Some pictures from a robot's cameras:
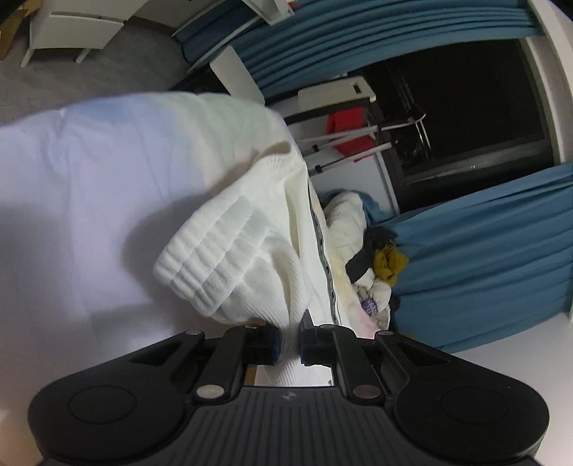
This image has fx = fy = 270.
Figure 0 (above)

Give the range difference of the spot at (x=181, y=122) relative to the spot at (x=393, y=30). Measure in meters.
-0.87 meters
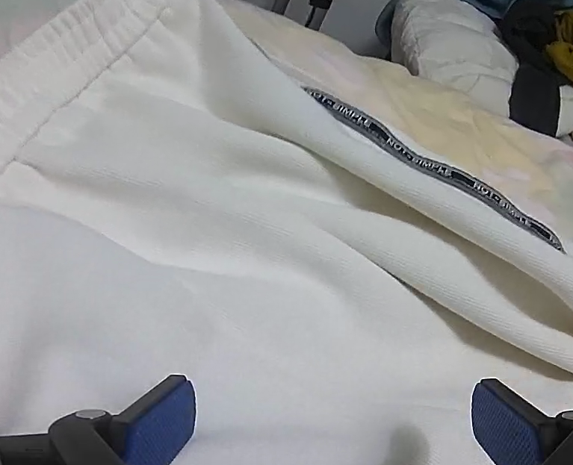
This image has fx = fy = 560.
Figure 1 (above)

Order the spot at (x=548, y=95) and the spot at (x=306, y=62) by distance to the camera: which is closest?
the spot at (x=306, y=62)
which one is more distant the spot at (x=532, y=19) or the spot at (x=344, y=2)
the spot at (x=344, y=2)
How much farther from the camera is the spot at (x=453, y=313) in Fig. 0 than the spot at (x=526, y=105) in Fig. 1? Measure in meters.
0.77 meters
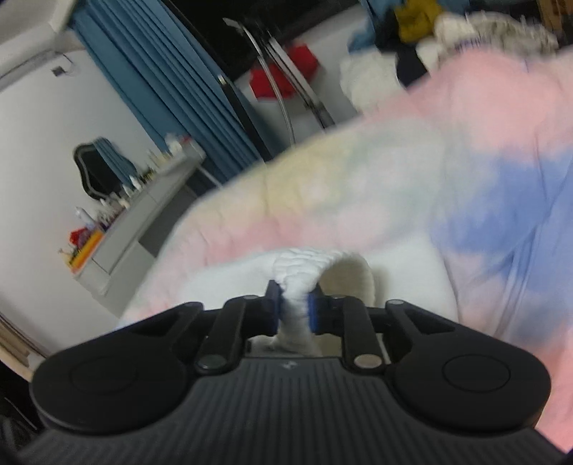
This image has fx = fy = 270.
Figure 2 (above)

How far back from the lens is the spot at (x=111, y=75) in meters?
1.63 meters
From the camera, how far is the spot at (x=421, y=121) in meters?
0.35 meters
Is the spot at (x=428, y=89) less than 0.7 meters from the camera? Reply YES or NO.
YES
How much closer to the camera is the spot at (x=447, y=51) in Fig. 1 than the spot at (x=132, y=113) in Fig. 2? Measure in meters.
0.76 meters
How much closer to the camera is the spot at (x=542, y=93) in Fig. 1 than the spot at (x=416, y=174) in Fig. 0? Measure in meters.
0.62 meters
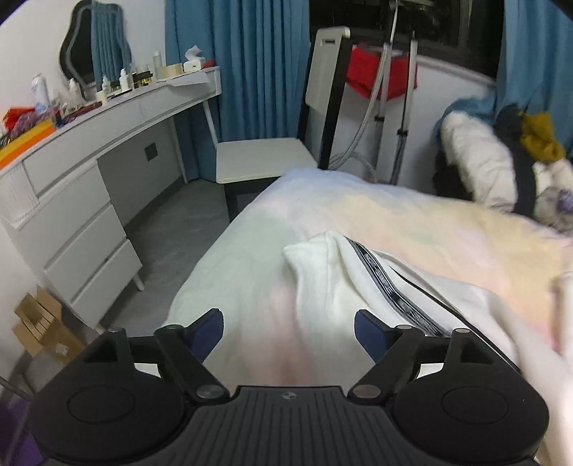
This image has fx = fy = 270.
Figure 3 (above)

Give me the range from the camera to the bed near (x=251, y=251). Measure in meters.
0.33 meters
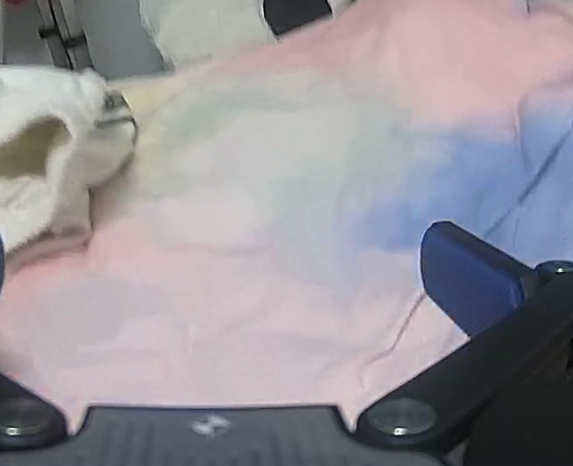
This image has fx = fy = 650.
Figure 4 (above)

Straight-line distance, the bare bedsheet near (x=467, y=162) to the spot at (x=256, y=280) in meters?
0.18 meters
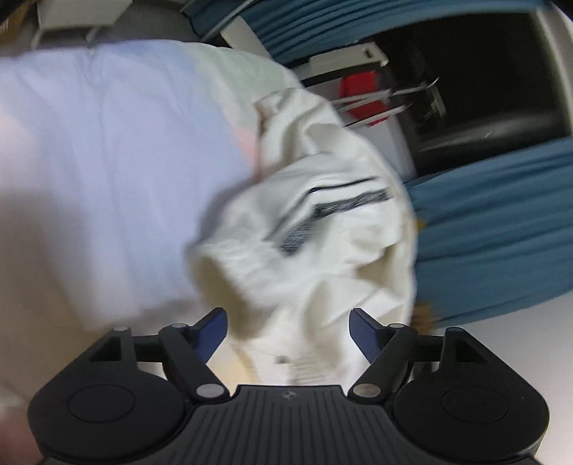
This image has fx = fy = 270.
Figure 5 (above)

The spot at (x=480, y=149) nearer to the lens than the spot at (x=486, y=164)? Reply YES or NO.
NO
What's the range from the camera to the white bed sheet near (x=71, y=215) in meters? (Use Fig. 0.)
0.14 meters
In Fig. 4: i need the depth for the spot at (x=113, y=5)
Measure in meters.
1.64 meters
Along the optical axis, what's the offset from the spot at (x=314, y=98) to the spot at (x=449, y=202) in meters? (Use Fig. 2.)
-1.01 meters
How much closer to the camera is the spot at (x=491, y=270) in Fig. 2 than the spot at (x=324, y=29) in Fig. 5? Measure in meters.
1.04 meters
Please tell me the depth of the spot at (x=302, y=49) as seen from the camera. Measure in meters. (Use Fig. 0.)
1.34 meters
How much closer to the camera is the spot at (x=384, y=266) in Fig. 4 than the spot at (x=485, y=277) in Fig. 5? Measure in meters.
1.31 meters
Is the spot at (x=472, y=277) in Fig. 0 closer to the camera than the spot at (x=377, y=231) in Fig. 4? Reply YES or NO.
NO
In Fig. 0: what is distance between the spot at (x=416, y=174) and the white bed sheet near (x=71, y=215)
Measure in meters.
1.97 meters
